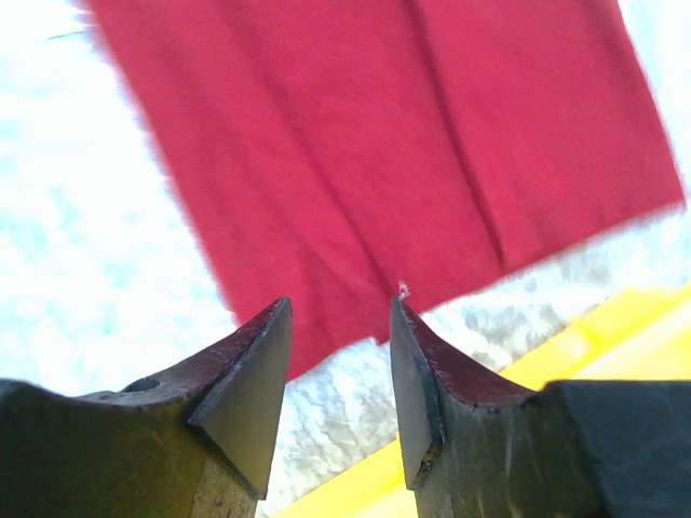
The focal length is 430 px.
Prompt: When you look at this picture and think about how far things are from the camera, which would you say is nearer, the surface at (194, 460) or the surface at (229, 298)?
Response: surface at (194, 460)

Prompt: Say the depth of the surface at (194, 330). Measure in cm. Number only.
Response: 26

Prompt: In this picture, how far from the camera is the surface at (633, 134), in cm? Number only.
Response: 24

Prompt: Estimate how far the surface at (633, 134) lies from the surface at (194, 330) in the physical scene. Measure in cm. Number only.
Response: 28

